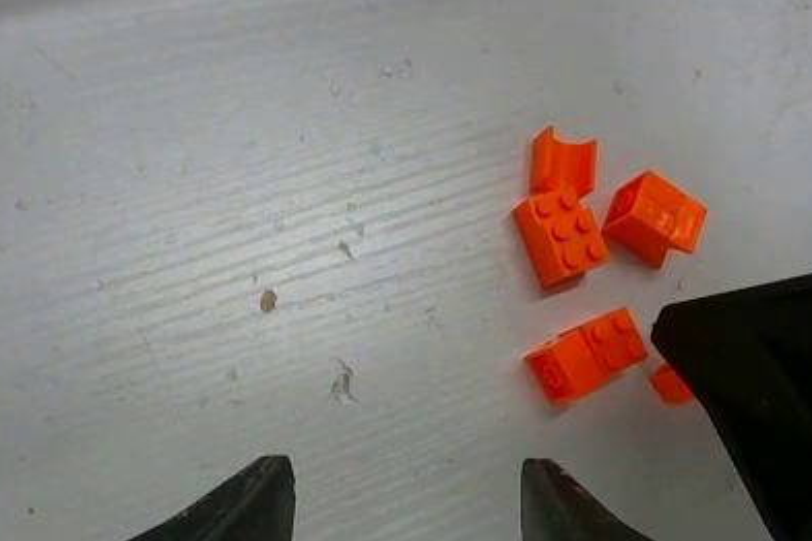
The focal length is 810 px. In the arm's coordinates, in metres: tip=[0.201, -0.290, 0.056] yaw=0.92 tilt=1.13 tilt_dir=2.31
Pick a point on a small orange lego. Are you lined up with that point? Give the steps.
Small orange lego: pixel (653, 219)
Spot straight below the gripper: (347, 495)
Offset right in the image: about 0.081 m
Offset up in the image: about 0.077 m
Image right, in the arm's axes = (cos(yaw), sin(yaw)) = (cos(0.92), sin(0.92)) = (0.606, 0.796)
Image up, in the arm's axes = (-sin(yaw), cos(yaw)) = (-0.796, 0.606)
Move = offset right * image right + offset up * image up = 0.081 * (0.606, 0.796) + 0.077 * (-0.796, 0.606) = (-0.012, 0.111) m
Goal = tip + move = (0.201, -0.290) + (-0.012, 0.111) = (0.189, -0.179) m
Length of the move = sqrt((-0.012)^2 + 0.111^2) = 0.112 m
Lined up (within 0.02 m)? 0.112 >= 0.02, so no
